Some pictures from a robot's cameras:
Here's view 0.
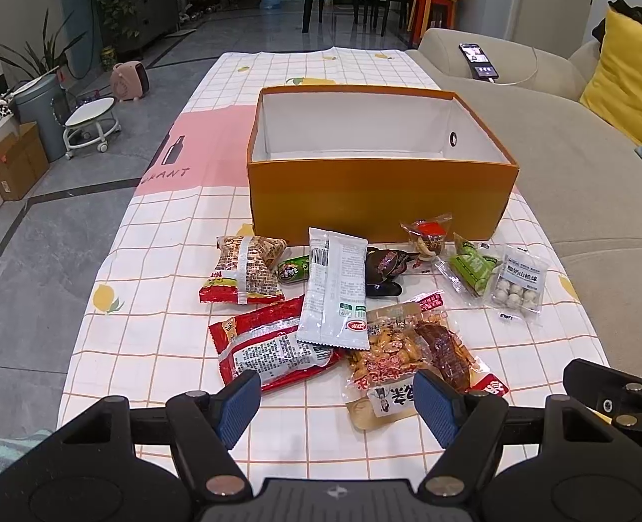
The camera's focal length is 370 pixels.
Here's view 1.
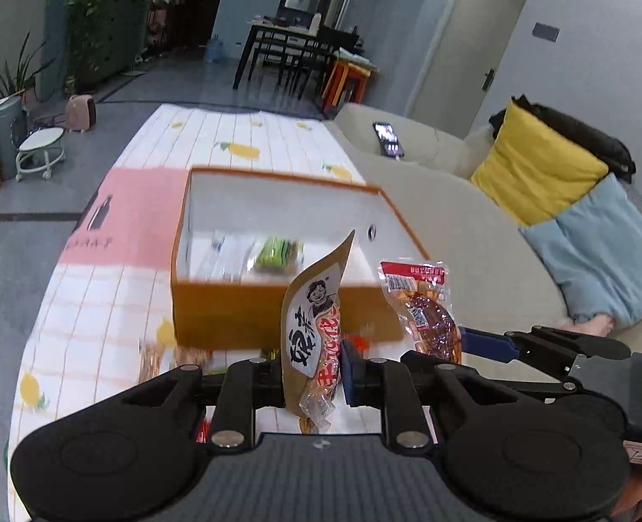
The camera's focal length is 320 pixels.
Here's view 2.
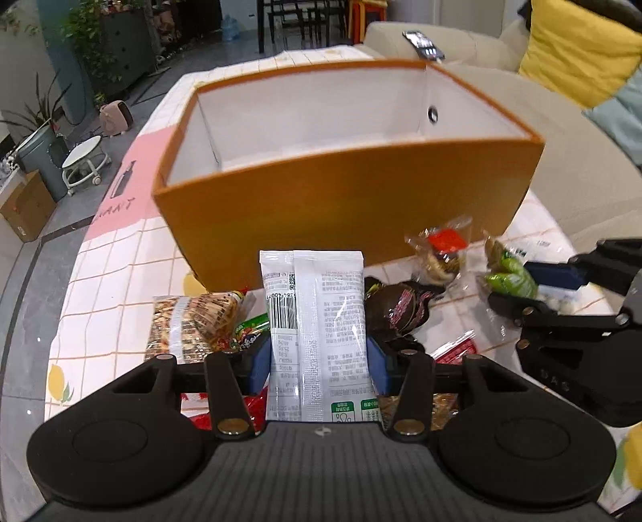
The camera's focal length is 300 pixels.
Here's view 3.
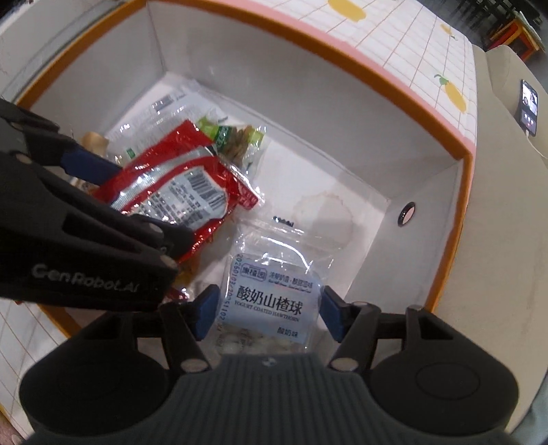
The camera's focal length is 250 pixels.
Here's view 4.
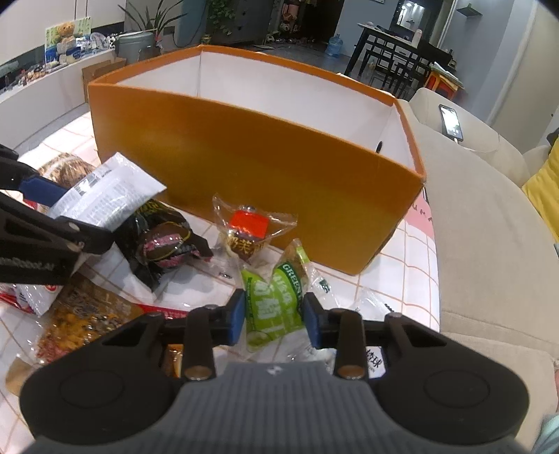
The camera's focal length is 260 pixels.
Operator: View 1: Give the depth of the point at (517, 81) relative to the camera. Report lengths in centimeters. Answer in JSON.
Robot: {"value_cm": 121.8}
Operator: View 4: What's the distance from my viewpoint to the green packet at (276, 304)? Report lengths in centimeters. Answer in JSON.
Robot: {"value_cm": 13.3}
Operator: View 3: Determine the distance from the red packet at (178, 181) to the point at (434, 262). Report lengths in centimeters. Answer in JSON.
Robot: {"value_cm": 15.4}
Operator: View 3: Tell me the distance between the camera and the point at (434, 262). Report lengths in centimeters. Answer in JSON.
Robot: {"value_cm": 12.4}
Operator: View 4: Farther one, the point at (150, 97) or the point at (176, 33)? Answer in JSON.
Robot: {"value": "point at (176, 33)"}
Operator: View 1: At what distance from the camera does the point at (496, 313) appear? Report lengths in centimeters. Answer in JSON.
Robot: {"value_cm": 53.3}
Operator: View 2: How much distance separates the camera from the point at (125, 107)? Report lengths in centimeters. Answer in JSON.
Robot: {"value_cm": 138.8}
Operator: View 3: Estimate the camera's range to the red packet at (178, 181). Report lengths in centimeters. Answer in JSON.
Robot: {"value_cm": 14.1}
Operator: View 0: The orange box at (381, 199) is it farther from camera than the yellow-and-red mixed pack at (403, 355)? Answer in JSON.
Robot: {"value": true}
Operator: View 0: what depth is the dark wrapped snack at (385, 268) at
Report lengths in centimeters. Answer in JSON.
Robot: {"value_cm": 36.5}
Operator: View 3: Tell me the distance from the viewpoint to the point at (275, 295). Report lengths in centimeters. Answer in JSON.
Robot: {"value_cm": 12.7}
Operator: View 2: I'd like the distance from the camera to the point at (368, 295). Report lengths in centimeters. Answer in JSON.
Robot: {"value_cm": 21.0}
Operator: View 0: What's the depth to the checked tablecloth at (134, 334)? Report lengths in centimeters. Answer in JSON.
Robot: {"value_cm": 34.2}
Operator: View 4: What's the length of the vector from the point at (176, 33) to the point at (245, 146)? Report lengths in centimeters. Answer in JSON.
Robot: {"value_cm": 279.6}
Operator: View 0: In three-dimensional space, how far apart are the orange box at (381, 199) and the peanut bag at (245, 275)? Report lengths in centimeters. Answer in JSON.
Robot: {"value_cm": 15.8}
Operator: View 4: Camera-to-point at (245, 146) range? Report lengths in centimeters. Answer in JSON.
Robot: {"value_cm": 16.8}
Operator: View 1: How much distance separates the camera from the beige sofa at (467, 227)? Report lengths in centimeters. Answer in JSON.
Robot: {"value_cm": 74.7}
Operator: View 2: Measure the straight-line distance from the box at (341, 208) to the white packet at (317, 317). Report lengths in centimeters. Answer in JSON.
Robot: {"value_cm": 8.0}
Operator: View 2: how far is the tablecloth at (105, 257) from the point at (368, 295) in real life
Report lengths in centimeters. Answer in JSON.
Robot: {"value_cm": 29.3}
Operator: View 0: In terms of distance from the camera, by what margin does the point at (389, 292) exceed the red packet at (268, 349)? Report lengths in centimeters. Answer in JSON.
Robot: {"value_cm": 6.0}
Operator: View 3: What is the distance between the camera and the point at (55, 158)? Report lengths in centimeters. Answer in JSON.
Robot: {"value_cm": 10.2}
